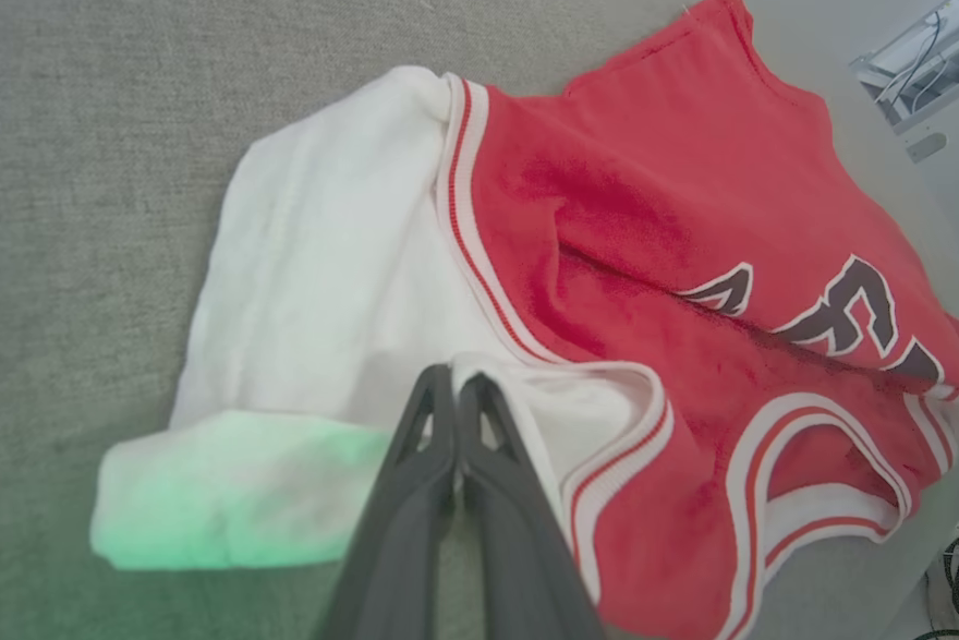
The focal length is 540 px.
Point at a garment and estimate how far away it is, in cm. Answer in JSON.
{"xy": [614, 242], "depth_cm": 17.4}
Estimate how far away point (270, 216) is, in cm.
12.1
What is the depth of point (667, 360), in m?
0.18
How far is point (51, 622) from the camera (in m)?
0.09
